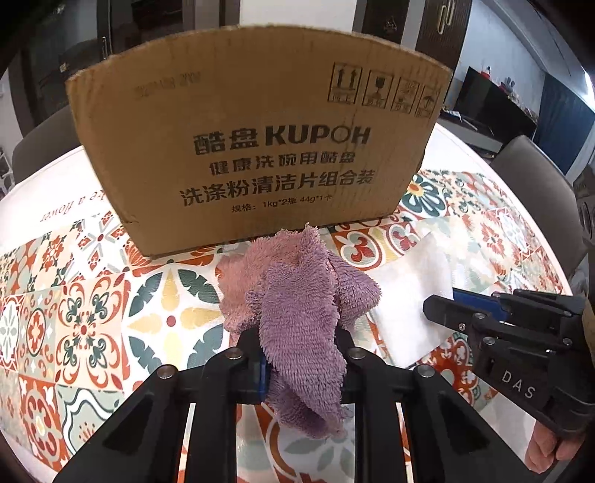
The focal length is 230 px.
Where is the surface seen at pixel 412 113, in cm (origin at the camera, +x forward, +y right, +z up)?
(11.2, 7.6, 8.9)

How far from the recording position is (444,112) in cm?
167.1

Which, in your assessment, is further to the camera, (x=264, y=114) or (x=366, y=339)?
(x=366, y=339)

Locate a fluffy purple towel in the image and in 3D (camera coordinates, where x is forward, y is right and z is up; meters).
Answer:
[298,297], at (0.091, 0.001, -0.018)

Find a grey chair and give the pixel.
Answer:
(536, 175)

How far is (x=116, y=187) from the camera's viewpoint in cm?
9.9

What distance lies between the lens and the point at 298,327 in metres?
0.08

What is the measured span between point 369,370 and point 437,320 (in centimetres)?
9.0

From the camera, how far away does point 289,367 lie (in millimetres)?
70

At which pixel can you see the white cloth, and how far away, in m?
(409,297), 0.156 m

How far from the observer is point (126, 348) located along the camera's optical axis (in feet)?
0.39

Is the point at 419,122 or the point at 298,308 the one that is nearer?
the point at 298,308

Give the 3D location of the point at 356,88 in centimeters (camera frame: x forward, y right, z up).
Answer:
(9.5, 3.3, 8.7)

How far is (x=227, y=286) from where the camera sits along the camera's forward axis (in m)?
0.13

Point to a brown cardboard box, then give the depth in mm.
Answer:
(257, 141), 110 mm

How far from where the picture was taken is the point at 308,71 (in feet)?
0.27

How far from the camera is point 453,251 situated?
19.5 centimetres

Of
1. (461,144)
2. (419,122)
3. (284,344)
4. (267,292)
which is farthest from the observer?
(461,144)

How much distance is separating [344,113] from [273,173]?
0.06m

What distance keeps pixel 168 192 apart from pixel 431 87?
176 mm

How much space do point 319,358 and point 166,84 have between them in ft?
0.42
